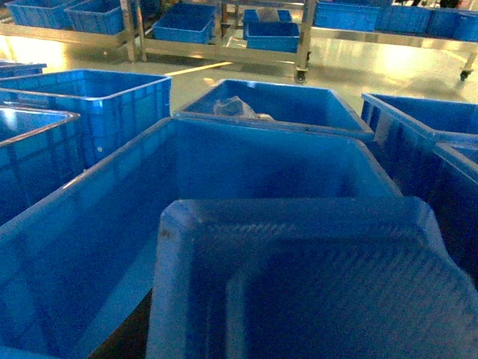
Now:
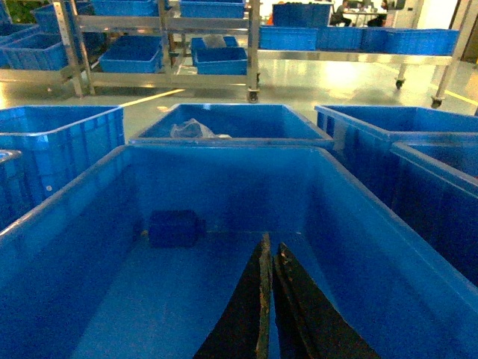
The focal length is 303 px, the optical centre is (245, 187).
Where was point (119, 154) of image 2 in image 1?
[163, 125]
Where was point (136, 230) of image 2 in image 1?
[172, 197]
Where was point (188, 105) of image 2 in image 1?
[234, 81]
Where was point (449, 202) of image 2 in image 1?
out of view
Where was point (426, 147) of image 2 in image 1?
[472, 151]
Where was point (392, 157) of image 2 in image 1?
[433, 158]
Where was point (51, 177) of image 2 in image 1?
[103, 139]
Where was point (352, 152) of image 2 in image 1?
[393, 147]
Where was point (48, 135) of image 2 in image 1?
[103, 101]
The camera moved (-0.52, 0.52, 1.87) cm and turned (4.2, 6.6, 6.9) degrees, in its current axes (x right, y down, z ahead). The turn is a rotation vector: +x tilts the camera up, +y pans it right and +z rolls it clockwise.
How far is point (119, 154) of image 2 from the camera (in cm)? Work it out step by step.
In image 1: (163, 125)
Lens distortion: small
Without the rotation = (163, 125) rotated by (-4.2, -6.6, -6.9) degrees = (120, 158)
Disparity in y = 158 - 154 = 4 px, too small to triangulate
Estimated depth ≈ 42.8 cm
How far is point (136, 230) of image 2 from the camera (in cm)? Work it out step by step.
In image 1: (172, 197)
Lens distortion: small
Without the rotation = (172, 197) rotated by (-4.2, -6.6, -6.9) degrees = (137, 231)
Disparity in x = 137 - 136 = 1 px, too small to triangulate
Estimated depth ≈ 49.3 cm
